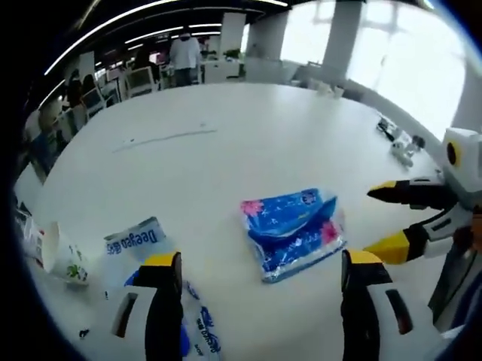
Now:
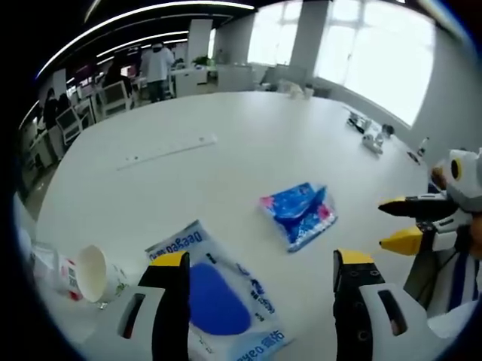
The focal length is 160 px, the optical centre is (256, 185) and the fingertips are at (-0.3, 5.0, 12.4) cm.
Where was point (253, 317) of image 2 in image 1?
[192, 347]
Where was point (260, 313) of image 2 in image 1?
[200, 347]
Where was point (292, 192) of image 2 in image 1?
[292, 199]
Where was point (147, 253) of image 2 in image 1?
[106, 242]
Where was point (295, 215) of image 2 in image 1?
[283, 234]
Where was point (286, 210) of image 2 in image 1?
[274, 225]
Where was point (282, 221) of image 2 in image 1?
[261, 240]
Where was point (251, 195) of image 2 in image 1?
[236, 198]
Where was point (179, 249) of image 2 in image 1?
[132, 245]
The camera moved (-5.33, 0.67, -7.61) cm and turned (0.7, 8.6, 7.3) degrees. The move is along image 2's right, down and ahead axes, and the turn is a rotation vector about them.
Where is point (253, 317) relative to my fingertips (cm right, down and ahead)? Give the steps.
Same point in image 1: (192, 347)
Lens distortion: too large to triangulate
Depth by eye ≈ 15.3 cm
Right of the camera ≈ -0.4 cm
Down from the camera ≈ 16.7 cm
Offset = (right, down, depth) - fingertips = (-0.4, 16.7, 15.3) - (-0.3, 5.0, 12.4) = (-0.1, 11.7, 2.9) cm
Between the fingers? no
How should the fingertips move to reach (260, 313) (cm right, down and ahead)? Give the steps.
Same point in image 1: (200, 347)
Lens distortion: too large to triangulate
Depth by eye ≈ 15.7 cm
Right of the camera ≈ 0.5 cm
Down from the camera ≈ 16.5 cm
Offset = (right, down, depth) - fingertips = (0.5, 16.5, 15.7) - (-0.3, 5.0, 12.4) = (0.8, 11.5, 3.3) cm
Between the fingers? no
